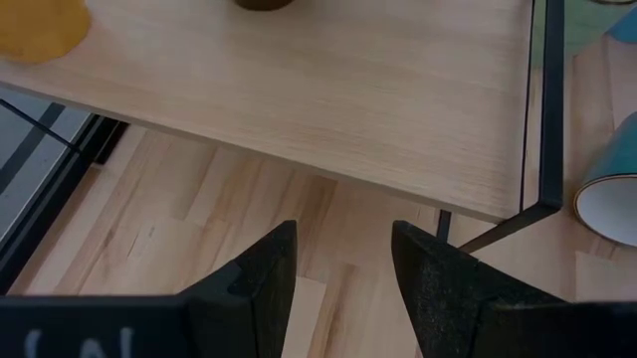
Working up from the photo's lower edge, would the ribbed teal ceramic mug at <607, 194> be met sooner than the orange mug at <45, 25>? yes
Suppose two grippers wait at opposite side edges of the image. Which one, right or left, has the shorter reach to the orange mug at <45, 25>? left
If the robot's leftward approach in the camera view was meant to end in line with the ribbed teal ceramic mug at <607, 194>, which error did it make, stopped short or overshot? overshot
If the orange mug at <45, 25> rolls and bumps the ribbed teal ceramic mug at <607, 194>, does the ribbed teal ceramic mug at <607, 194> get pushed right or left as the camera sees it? right
